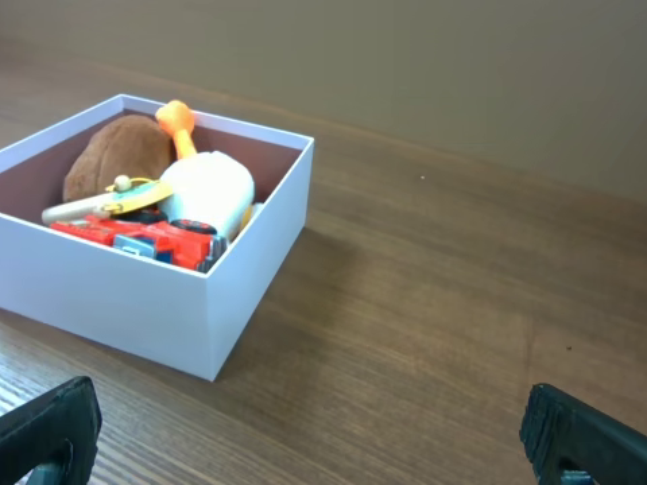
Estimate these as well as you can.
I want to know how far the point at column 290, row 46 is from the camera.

about 60.5 cm

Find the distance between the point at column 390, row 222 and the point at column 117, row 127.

about 26.1 cm

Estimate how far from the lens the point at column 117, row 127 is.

about 33.5 cm

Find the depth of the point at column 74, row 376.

about 26.7 cm

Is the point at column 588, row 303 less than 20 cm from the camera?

no

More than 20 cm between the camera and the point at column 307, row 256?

yes

